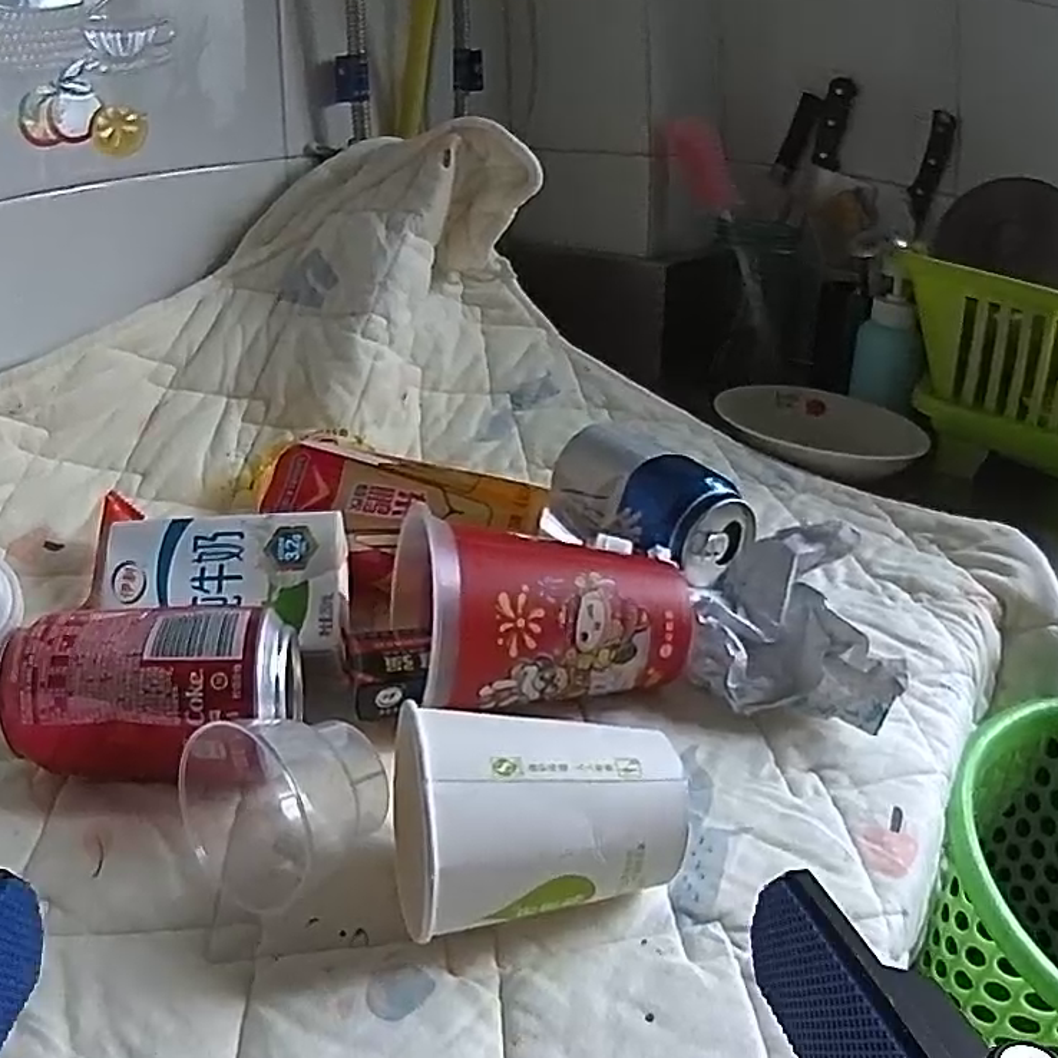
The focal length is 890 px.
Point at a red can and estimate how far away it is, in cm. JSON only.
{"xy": [91, 690], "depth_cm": 30.6}
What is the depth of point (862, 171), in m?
0.797
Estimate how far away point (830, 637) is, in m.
0.341
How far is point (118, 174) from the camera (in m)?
0.513
